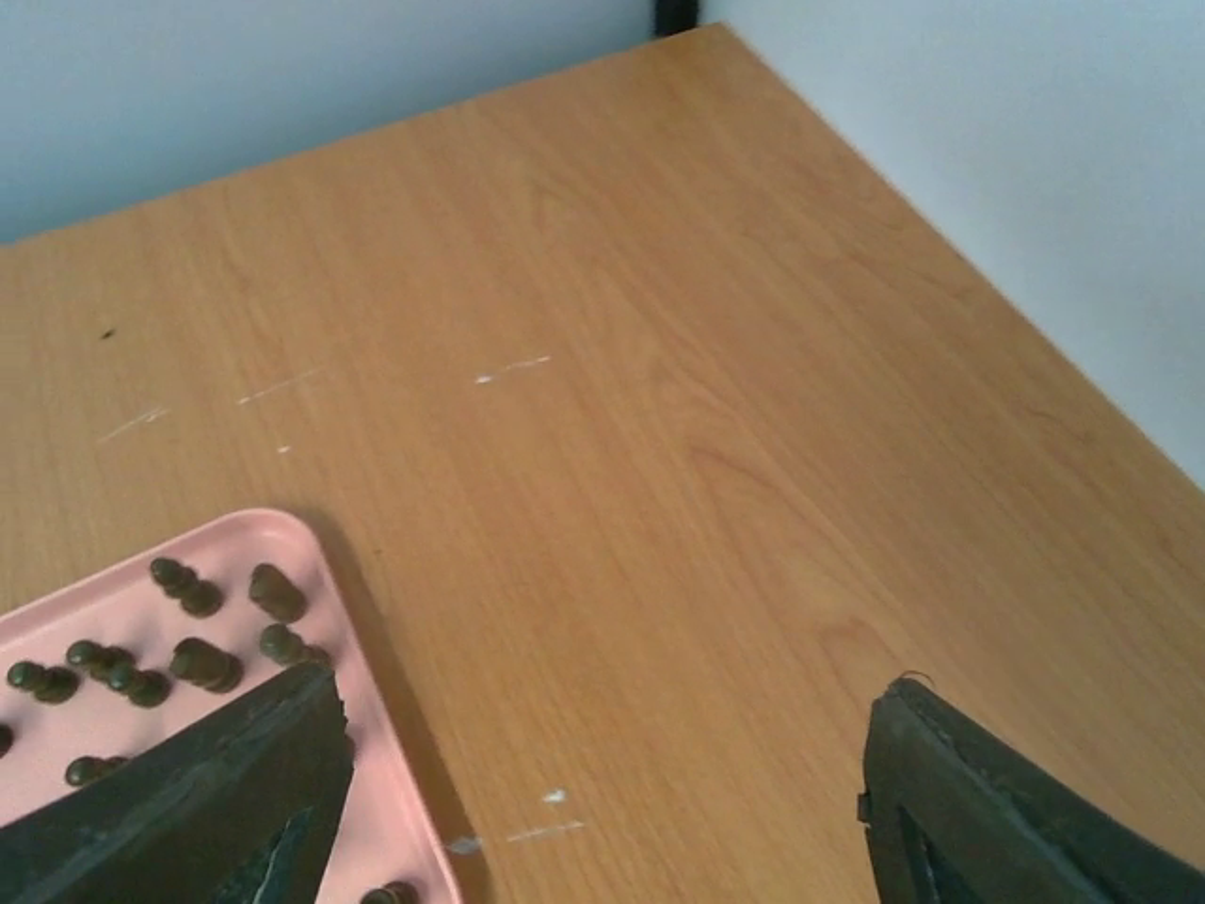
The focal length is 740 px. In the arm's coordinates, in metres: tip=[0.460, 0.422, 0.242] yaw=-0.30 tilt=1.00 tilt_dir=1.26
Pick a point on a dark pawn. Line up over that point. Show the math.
Dark pawn: at (198, 594)
Going straight down, the gripper lands at: (609, 836)
Offset right in the image: about -0.177 m
Offset up in the image: about 0.089 m
Image right, in the arm's axes = (cos(yaw), sin(yaw)) = (cos(-0.30), sin(-0.30)) = (0.955, -0.296)
Image up, in the arm's axes = (-sin(yaw), cos(yaw)) = (0.296, 0.955)
Move = offset right * image right + offset up * image up = -0.177 * (0.955, -0.296) + 0.089 * (0.296, 0.955) = (-0.143, 0.137) m
Target = tip + move = (0.460, 0.422) + (-0.143, 0.137) = (0.317, 0.559) m
Distance to move = sqrt((-0.143)^2 + 0.137^2) = 0.198 m
Already lined up (within 0.02 m)? 0.198 >= 0.02, so no
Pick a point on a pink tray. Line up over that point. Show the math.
Pink tray: at (386, 842)
Going straight down, the gripper lands at: (609, 836)
Offset right in the image: about -0.086 m
Offset up in the image: about -0.004 m
Image right, in the arm's axes = (cos(yaw), sin(yaw)) = (cos(-0.30), sin(-0.30)) = (0.955, -0.296)
Image up, in the arm's axes = (-sin(yaw), cos(yaw)) = (0.296, 0.955)
Move = offset right * image right + offset up * image up = -0.086 * (0.955, -0.296) + (-0.004) * (0.296, 0.955) = (-0.083, 0.022) m
Target = tip + move = (0.460, 0.422) + (-0.083, 0.022) = (0.377, 0.444) m
Distance to move = sqrt((-0.083)^2 + 0.022^2) = 0.086 m
Already lined up (within 0.02 m)? 0.086 >= 0.02, so no
